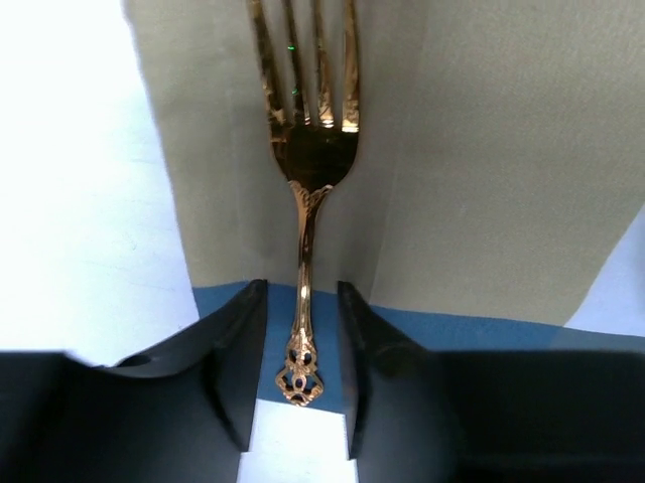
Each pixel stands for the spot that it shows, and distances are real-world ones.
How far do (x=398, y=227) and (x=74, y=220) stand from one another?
127 millimetres

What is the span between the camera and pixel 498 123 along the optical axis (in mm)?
105

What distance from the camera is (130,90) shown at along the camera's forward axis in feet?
0.381

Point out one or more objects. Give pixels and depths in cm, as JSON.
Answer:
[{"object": "fork", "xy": [305, 151], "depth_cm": 11.9}]

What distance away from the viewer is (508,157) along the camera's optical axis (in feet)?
0.362

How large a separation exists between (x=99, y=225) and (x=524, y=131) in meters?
0.153

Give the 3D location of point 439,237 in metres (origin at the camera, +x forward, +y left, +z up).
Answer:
(0.132, -0.042, 0.002)

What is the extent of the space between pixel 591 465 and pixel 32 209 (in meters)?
0.187

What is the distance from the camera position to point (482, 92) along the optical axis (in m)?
0.100

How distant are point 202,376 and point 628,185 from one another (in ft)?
0.401

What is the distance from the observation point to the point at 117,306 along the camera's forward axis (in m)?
0.192

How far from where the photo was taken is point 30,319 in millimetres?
215

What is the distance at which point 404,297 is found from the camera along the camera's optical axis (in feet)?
0.502

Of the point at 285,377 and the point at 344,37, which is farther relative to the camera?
the point at 285,377

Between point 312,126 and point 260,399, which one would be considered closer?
point 312,126

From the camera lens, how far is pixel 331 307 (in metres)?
0.164

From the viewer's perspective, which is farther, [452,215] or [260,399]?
[260,399]

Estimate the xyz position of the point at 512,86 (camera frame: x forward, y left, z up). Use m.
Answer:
(0.098, -0.050, 0.040)
